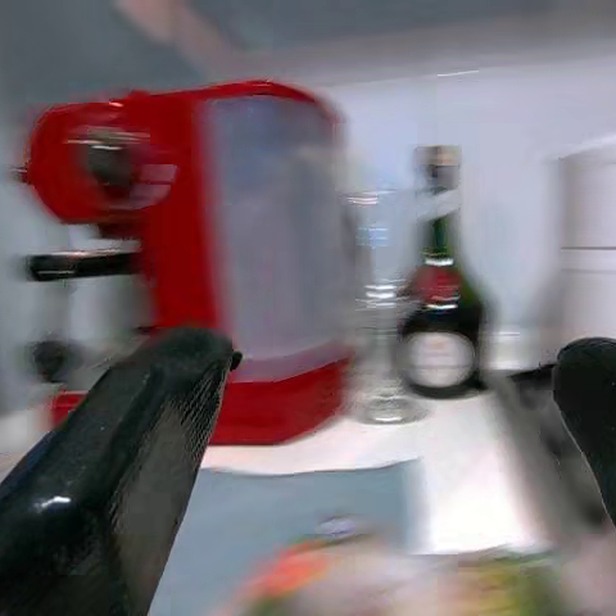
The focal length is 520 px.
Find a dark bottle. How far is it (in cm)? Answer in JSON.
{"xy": [439, 358], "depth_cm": 47.9}
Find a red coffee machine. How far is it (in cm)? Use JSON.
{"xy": [217, 176], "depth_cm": 38.8}
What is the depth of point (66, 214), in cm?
41.1
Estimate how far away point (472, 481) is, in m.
0.333
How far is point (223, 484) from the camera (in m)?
0.341
